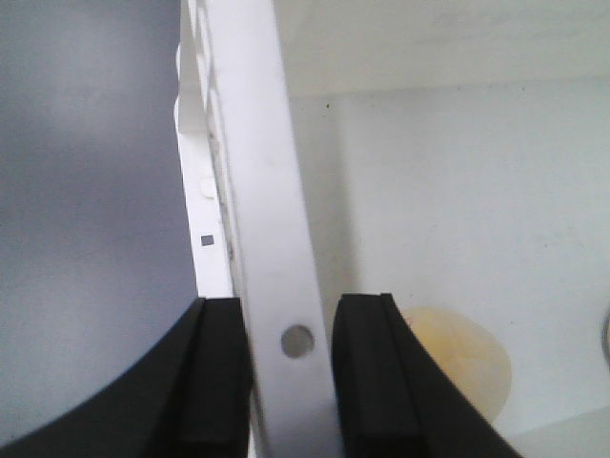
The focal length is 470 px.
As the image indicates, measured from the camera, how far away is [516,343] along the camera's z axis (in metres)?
0.346

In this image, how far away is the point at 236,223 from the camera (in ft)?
0.302

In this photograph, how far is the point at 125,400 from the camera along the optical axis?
2.77 inches

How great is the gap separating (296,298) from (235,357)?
1.5cm

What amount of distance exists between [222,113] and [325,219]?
0.801 ft

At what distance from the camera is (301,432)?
0.085m

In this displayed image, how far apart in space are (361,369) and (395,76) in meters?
0.293

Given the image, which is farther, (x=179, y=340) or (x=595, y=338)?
(x=595, y=338)

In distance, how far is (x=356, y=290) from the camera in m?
0.325

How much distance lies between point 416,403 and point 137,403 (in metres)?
0.042

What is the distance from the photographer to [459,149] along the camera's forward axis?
0.372 metres

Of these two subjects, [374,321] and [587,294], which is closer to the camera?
[374,321]

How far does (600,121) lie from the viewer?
40.5cm

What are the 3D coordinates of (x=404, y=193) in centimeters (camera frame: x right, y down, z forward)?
(8.3, -1.1, 35.4)

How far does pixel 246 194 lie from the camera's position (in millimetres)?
93

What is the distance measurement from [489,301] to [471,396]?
0.253 feet

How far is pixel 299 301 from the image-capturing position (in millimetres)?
88

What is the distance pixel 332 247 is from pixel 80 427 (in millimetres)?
273

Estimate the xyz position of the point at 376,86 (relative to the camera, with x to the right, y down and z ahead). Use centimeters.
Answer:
(6.1, -9.0, 34.7)

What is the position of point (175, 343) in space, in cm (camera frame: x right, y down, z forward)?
(-2.2, 2.5, 8.7)
